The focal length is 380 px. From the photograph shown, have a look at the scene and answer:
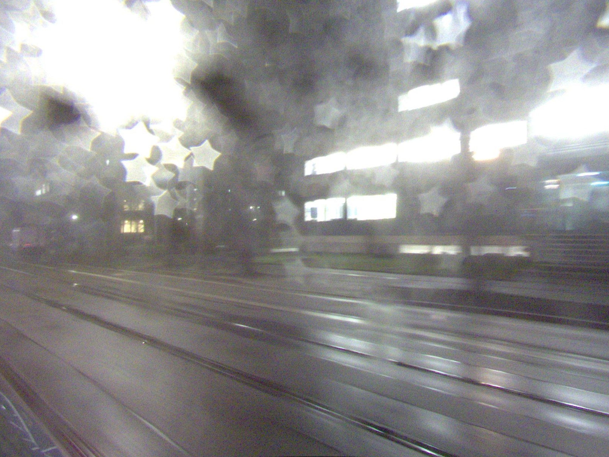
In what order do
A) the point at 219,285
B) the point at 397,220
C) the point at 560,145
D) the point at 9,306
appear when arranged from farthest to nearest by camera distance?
the point at 397,220, the point at 560,145, the point at 219,285, the point at 9,306

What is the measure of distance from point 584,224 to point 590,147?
10.1 ft

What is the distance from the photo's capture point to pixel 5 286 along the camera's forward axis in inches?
448

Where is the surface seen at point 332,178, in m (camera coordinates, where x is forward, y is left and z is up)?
(26.97, -2.02, 3.46)

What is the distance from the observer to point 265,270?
49.6ft

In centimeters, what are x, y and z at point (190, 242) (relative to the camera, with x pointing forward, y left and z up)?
(3154, 933, -112)

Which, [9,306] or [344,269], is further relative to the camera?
[344,269]

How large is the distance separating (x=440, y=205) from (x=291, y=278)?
679 inches

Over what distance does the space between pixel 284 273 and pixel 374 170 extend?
12.8m

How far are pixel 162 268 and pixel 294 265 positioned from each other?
5.76 metres

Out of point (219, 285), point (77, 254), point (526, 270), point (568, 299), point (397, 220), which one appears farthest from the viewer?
point (77, 254)

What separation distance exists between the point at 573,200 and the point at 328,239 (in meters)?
15.2

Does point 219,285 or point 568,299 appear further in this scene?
point 219,285

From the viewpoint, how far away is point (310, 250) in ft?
88.9

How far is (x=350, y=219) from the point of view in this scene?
2603cm

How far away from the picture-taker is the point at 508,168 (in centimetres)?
1894

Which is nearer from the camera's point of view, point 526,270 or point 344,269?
point 526,270

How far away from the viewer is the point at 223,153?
1510 cm

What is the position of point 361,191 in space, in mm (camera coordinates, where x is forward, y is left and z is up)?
(25149, -3782, 2376)

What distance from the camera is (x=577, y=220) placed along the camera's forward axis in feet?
51.5

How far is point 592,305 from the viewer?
702 centimetres

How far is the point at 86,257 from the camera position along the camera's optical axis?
23585 millimetres

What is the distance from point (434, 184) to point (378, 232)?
4.70 metres
